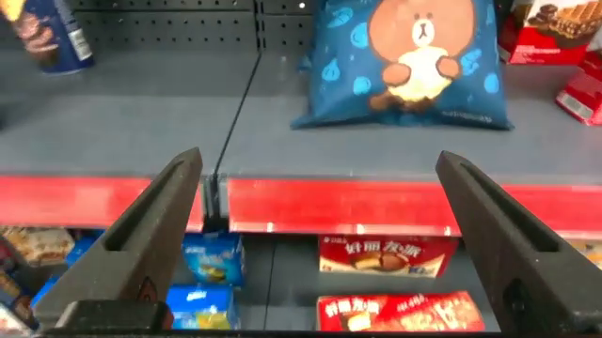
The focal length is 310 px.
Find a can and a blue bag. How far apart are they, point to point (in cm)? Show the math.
Can: at (42, 22), depth: about 36.2 cm
Blue bag: at (404, 57), depth: about 26.2 cm
Offset across the image: about 40.7 cm
Depth offset = 36.2 - 26.2 = 10.0 cm
Total distance = sqrt(offset across the image^2 + depth offset^2) = sqrt(40.7^2 + 10.0^2) = 41.9 cm
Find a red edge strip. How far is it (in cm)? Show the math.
Position in the image: (82, 202)
Edge pixels: (74, 226), (75, 177)
Size in pixels = sqrt((75 - 74)^2 + (226 - 177)^2) = 49 px
Real size: about 4.3 cm
Depth = focal length * real size / size in pixels = 310 * 4.3 / 49 = 27.2 cm
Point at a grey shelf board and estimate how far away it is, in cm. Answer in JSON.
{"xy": [101, 121], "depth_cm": 31.0}
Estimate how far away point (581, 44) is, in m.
0.412
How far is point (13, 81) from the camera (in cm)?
37.8
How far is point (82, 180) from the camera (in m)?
0.251
